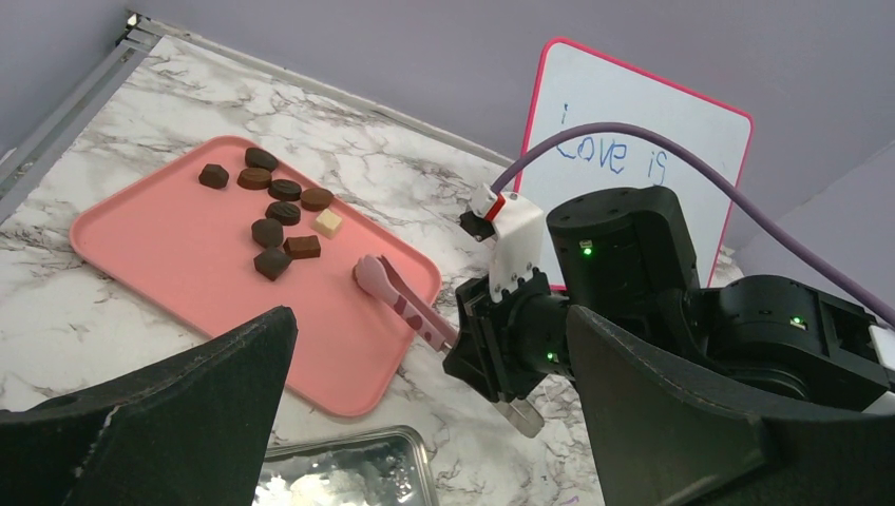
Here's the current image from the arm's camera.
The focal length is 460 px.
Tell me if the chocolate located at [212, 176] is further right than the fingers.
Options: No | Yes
No

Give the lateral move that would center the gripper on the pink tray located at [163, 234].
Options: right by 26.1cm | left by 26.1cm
left by 26.1cm

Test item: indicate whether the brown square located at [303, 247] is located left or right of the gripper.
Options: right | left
left

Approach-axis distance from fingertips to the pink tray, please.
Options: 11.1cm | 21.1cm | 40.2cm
21.1cm

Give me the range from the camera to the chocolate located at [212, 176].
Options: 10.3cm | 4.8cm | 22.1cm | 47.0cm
47.0cm

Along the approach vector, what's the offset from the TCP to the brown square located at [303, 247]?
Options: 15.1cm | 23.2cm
23.2cm

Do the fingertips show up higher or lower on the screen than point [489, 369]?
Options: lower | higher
higher

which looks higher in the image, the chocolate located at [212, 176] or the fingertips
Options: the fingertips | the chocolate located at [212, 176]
the chocolate located at [212, 176]

